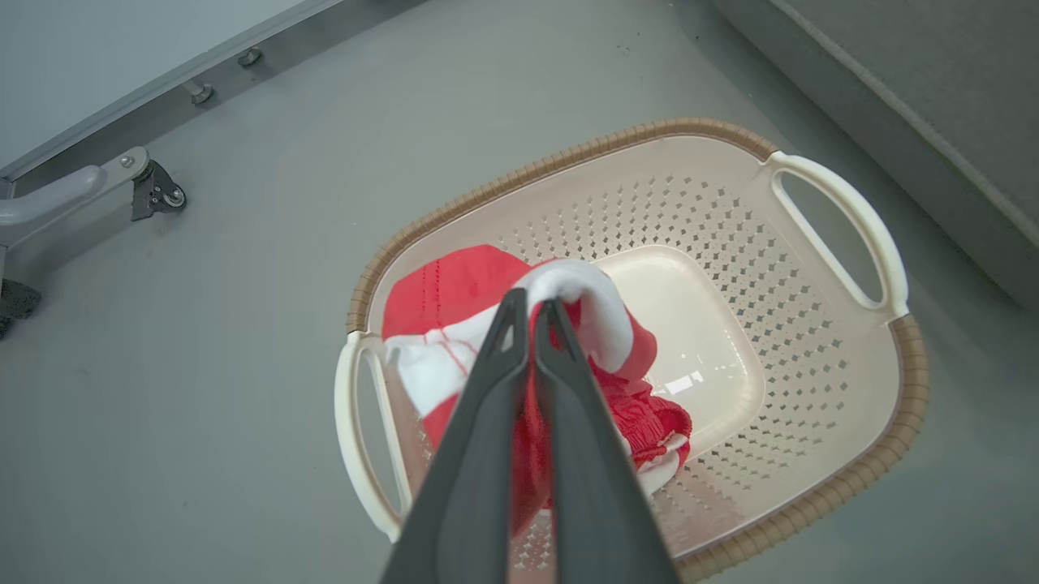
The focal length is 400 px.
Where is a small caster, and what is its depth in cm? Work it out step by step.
Location: (159, 190)
Opposite edges: (148, 163), (159, 212)
Size in the image = sqrt((159 - 148)**2 + (212 - 163)**2) = 50 px
Physical size ~ 6.1 cm
Depth = focal length * physical size / size in the image = 400 * 6.1 / 50 = 48.8 cm
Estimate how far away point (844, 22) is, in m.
0.30
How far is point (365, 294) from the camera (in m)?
0.25
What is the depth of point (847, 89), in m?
0.34
